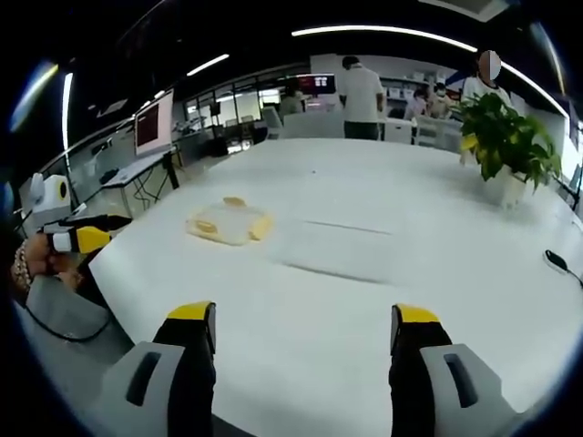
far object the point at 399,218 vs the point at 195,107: The point at 195,107
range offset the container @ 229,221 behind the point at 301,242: 7 cm
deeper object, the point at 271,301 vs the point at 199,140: The point at 199,140
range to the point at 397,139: 243 cm
